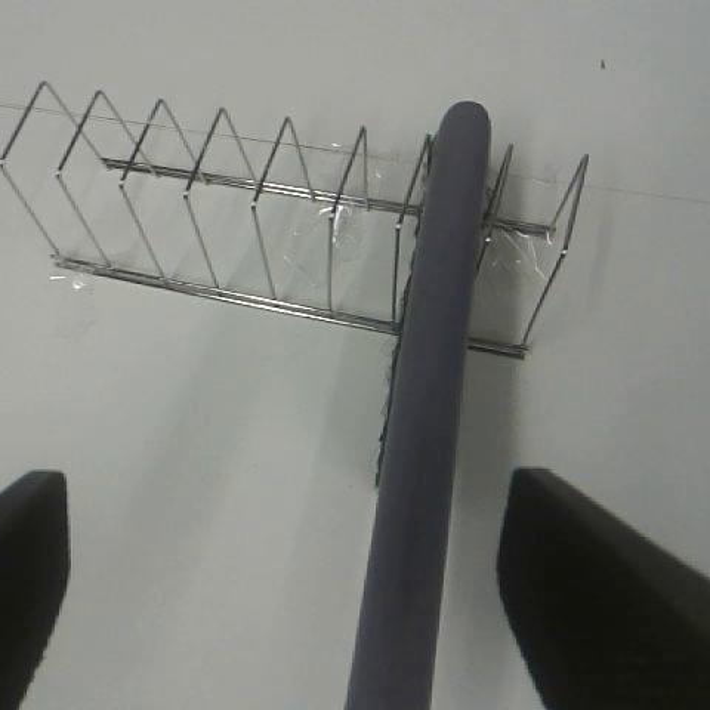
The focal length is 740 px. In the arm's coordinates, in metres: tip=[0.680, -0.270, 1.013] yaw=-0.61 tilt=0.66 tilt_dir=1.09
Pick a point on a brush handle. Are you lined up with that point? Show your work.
Brush handle: at (432, 383)
Going straight down, the gripper lands at: (324, 544)
Error right in the picture ≈ 0.048 m
Error up in the picture ≈ 0.062 m
Picture right, in the arm's axes = (cos(yaw), sin(yaw)) = (cos(-0.61), sin(-0.61)) = (0.820, -0.573)
Picture up, in the arm's axes = (-sin(yaw), cos(yaw)) = (0.573, 0.820)
Move = error right × picture right + error up × picture up = 0.048 × (0.820, -0.573) + 0.062 × (0.573, 0.820) = (0.075, 0.023) m
Goal = tip + move = (0.680, -0.270) + (0.075, 0.023) = (0.755, -0.247) m
Length of the move = √(0.075² + 0.023²) = 0.078 m
Lined up (within 0.02 m)? 0.078 ≥ 0.02, so no
